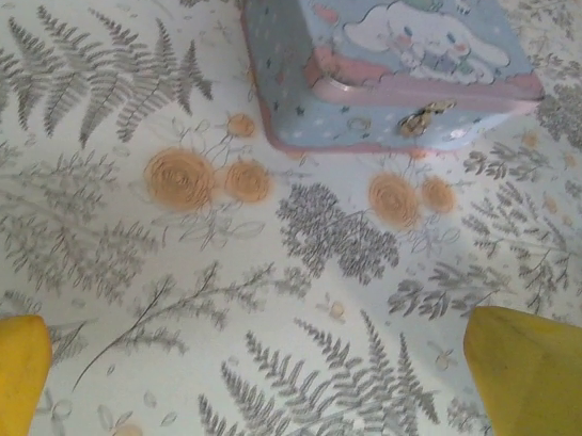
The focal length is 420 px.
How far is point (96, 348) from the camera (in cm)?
18.9
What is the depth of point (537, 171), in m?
0.355
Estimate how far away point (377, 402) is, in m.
0.222
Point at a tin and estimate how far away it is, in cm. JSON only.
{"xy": [393, 43], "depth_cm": 23.7}
